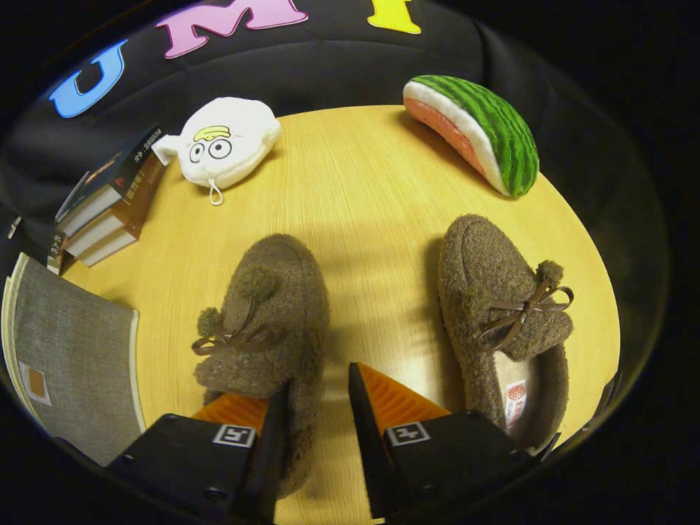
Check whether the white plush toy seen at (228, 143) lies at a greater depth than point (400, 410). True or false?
true
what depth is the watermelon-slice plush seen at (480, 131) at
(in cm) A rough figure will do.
Estimated at 21 centimetres.
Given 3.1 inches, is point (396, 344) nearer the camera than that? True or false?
false
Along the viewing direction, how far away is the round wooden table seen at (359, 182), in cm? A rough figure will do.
28 centimetres from the camera.
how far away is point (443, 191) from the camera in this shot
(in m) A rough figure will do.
It's about 0.27 metres away.
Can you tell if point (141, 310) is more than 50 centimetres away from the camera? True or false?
false
